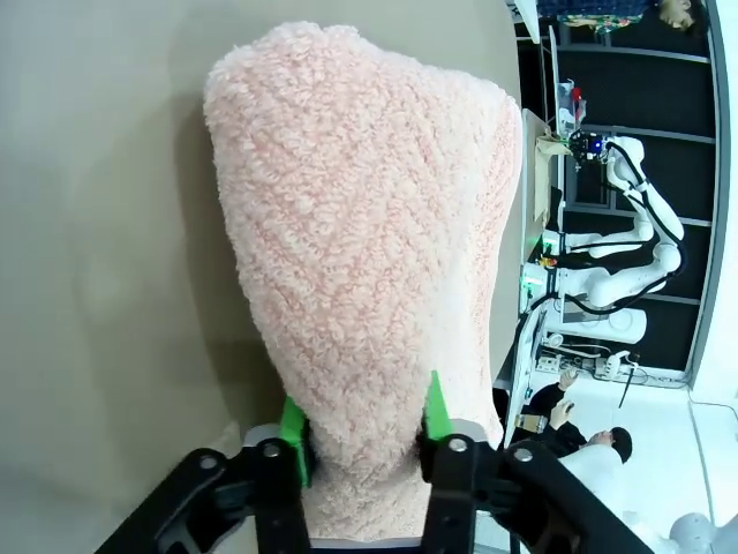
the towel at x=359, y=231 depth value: 0.10 metres
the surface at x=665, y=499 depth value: 2.42 metres
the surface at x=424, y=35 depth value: 0.25 metres
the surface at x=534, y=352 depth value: 2.06 metres
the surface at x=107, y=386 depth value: 0.09 metres
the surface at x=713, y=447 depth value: 2.74 metres
